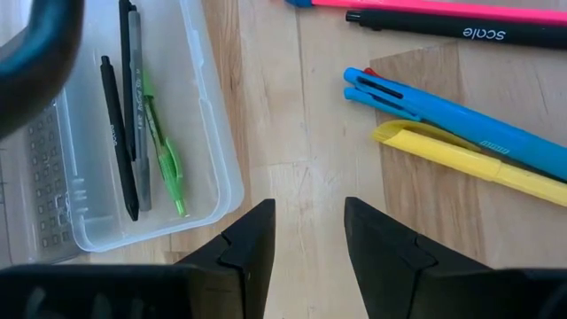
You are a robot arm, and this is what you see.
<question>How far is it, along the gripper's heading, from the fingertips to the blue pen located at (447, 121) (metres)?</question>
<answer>0.047</answer>
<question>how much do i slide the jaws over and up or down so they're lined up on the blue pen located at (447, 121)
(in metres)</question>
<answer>right by 0.072 and up by 0.025</answer>
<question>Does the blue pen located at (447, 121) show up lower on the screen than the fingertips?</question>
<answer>no</answer>
